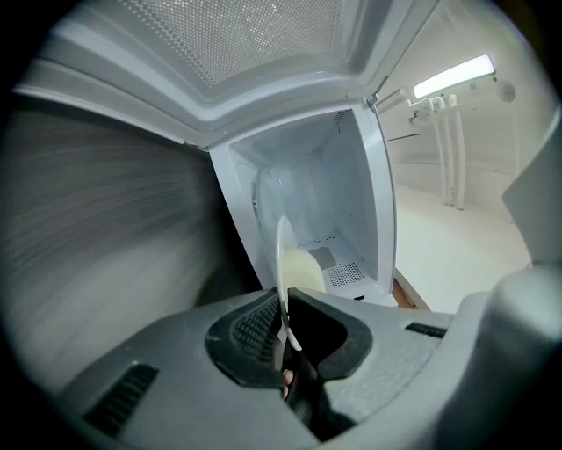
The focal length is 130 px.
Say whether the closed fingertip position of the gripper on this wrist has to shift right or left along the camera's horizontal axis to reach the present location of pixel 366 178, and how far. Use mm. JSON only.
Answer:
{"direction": "right", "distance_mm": 114}

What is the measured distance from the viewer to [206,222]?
0.528ft

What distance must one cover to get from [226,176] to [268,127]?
8.8 centimetres

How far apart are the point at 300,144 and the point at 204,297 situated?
0.321 meters

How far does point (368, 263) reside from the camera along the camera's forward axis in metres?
0.231

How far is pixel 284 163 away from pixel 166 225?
0.372m

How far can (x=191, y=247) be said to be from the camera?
0.417 ft

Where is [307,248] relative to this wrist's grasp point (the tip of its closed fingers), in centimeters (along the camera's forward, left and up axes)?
(30.1, -7.3, -2.8)

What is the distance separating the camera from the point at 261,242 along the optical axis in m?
0.201

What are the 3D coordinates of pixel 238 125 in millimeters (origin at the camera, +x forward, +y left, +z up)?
(136, 53, 118)

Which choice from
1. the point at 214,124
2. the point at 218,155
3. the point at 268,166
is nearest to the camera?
the point at 214,124

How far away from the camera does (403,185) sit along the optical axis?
2.132m

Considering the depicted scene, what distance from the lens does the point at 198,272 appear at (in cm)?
12.6

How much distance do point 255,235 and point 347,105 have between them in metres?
0.226

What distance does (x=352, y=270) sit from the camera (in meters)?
0.254

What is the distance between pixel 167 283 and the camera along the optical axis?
8.7cm

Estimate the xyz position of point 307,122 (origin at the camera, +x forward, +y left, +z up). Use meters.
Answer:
(0.163, -0.037, 0.143)

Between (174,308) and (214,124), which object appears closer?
(174,308)

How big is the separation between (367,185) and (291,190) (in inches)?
11.05

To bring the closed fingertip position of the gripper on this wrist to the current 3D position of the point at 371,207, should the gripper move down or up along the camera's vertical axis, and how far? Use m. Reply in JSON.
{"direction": "up", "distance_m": 0.075}

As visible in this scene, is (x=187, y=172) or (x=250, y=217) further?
(x=250, y=217)

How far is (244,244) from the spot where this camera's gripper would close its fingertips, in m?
0.115

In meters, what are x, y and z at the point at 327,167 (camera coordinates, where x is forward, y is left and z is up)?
(0.366, -0.133, 0.163)

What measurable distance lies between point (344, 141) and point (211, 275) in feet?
0.950

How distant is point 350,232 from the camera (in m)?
0.330

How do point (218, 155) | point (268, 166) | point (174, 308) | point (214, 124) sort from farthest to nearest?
1. point (268, 166)
2. point (218, 155)
3. point (214, 124)
4. point (174, 308)
